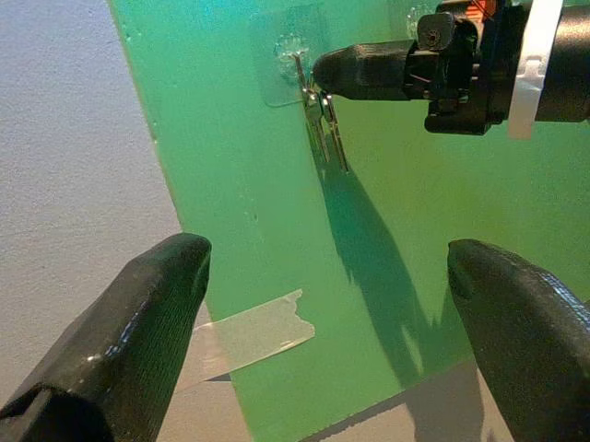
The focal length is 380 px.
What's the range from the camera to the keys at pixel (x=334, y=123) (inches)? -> about 9.7in
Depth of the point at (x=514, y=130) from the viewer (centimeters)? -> about 15.9cm
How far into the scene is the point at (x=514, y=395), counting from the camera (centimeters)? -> about 7.3cm
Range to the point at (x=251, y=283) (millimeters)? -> about 262mm
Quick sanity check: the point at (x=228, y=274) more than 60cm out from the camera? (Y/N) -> N
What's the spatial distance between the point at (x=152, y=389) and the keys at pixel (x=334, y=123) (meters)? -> about 0.208m
